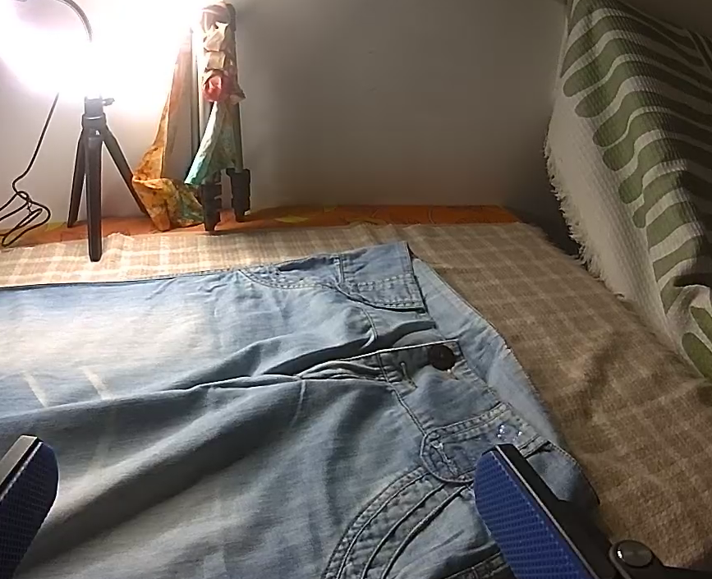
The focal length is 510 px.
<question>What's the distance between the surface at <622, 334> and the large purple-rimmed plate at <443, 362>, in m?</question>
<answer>This image doesn't seem to have a large purple-rimmed plate in it.</answer>
